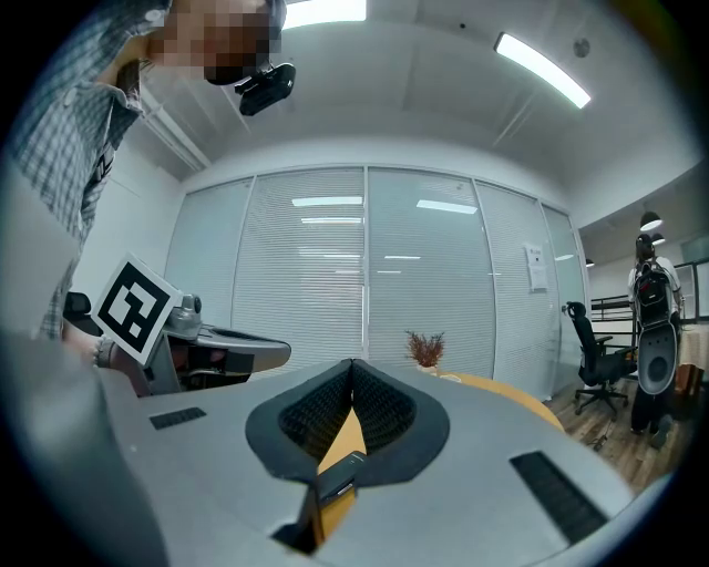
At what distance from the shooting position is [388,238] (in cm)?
121.1

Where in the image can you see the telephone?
(338, 488)

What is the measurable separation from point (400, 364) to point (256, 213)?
1675mm

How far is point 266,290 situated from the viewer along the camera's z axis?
1.169 m

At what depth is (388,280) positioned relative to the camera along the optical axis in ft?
3.808

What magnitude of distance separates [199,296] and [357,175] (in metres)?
1.762

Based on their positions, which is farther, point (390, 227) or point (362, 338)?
point (390, 227)

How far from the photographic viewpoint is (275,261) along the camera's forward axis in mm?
1203

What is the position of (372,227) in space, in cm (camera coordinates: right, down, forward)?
(13.4, -40.3, 122.9)

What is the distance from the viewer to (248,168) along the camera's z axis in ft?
4.516

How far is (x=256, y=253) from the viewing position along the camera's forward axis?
1220mm

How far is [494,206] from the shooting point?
49.28 inches

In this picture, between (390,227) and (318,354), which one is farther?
(390,227)

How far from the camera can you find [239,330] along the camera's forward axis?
1.123 meters

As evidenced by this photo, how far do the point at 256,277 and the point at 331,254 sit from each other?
61.9 centimetres

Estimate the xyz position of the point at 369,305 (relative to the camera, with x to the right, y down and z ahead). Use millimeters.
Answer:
(99, 169, 1137)

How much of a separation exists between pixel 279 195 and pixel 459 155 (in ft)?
6.054
